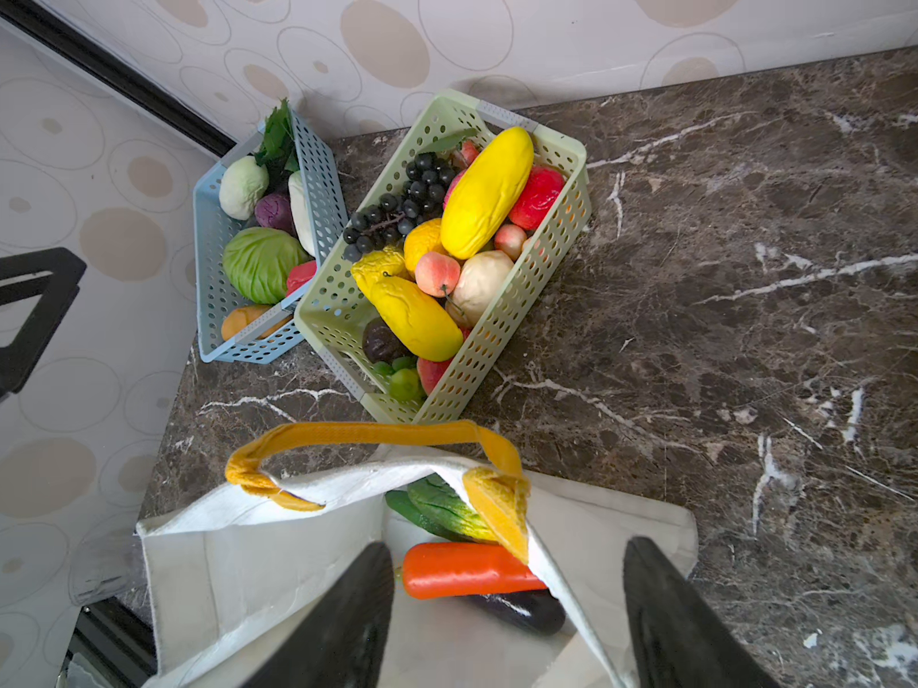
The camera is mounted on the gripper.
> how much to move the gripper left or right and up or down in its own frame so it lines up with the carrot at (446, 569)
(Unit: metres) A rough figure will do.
left 0.05 m and down 0.21 m
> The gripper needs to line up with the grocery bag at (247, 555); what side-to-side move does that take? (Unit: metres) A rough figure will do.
left 0.17 m
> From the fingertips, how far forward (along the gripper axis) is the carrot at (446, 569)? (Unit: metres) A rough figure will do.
around 0.14 m
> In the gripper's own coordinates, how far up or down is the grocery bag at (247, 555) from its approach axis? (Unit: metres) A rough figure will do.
down 0.15 m
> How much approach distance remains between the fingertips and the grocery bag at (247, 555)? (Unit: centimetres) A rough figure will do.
around 11 cm
